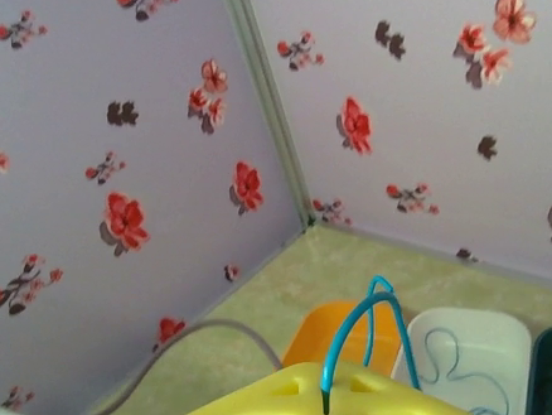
1. Please report the distance between the lens and the spot at pixel [366, 75]. (in millimeters)
roughly 846 mm
2. What depth would a depth sensor at the camera report for the spot at pixel [163, 162] (millimeters)?
roughly 929 mm
3. Which is further off, the spot at pixel [231, 110] or the spot at pixel [216, 370]?
the spot at pixel [231, 110]
